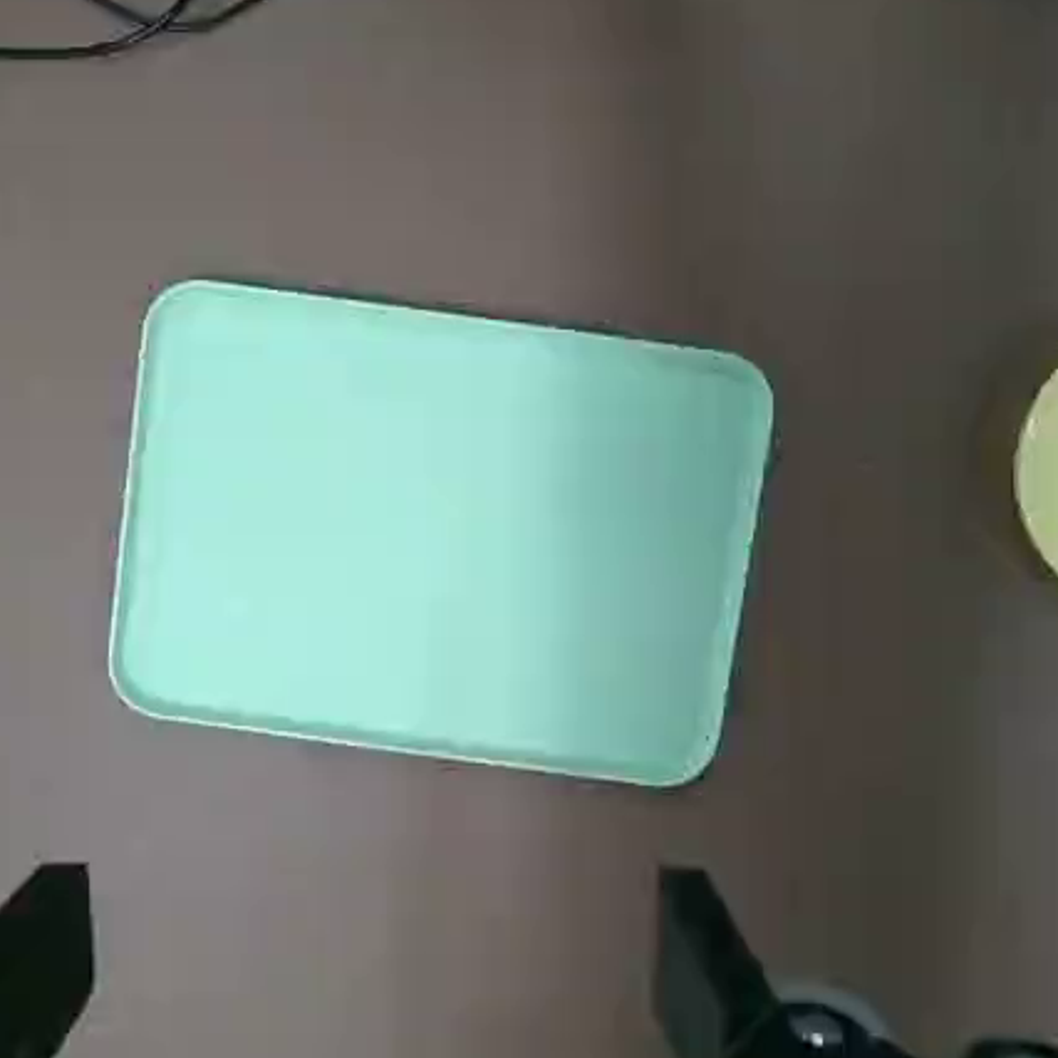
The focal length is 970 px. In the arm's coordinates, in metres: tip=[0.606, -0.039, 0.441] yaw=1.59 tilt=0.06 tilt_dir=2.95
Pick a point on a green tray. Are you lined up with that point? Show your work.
Green tray: pixel (434, 533)
Going straight down, the gripper lands at: (421, 601)
Offset right in the picture ≈ 0.009 m
Offset up in the picture ≈ 0.042 m
Picture right, in the arm's axes = (cos(yaw), sin(yaw)) = (cos(1.59), sin(1.59)) = (-0.019, 1.000)
Picture up, in the arm's axes = (-sin(yaw), cos(yaw)) = (-1.000, -0.019)
Move = offset right × picture right + offset up × picture up = 0.009 × (-0.019, 1.000) + 0.042 × (-1.000, -0.019) = (-0.042, 0.008) m
Target = tip + move = (0.606, -0.039) + (-0.042, 0.008) = (0.564, -0.031) m
Distance to move = √((-0.042)² + 0.008²) = 0.043 m
Lined up (within 0.02 m)? 0.043 ≥ 0.02, so no
